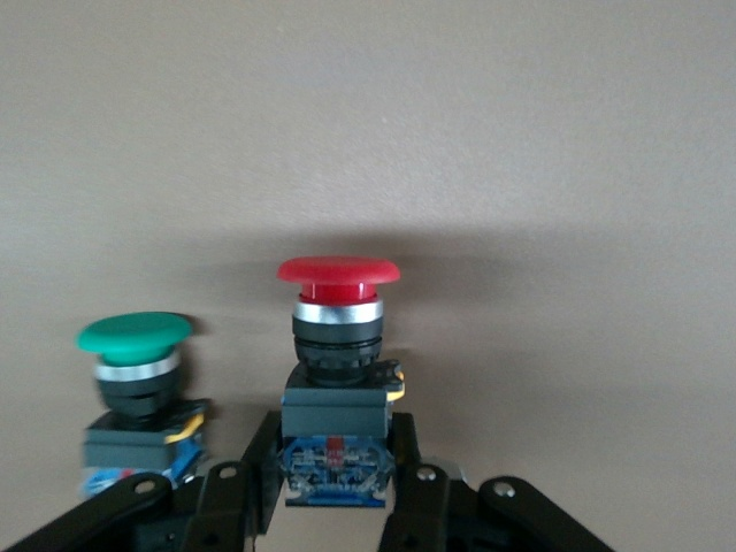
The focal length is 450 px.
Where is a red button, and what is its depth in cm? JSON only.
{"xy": [334, 281], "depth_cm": 14.2}
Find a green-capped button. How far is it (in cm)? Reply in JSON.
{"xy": [136, 338], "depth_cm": 16.1}
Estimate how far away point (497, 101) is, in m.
0.170
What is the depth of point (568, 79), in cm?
16.8
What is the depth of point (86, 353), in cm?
19.3
